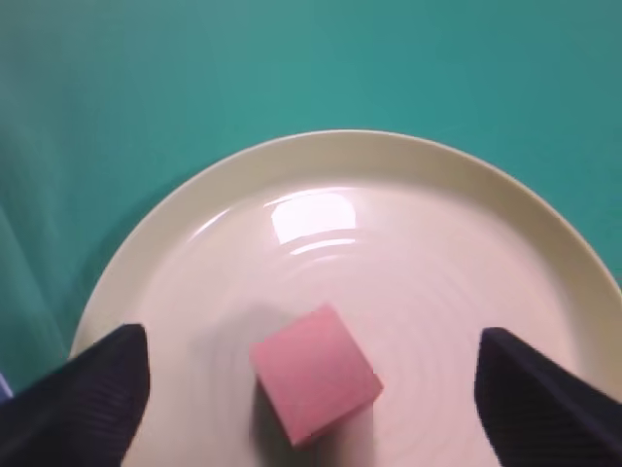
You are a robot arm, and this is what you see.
[request] Give your best guess for how wide the pink cube is. [millimeters]
[reply] ~30 mm.
[request] Depth-wise, the pink cube or the plate: which comes first?
[reply] The pink cube.
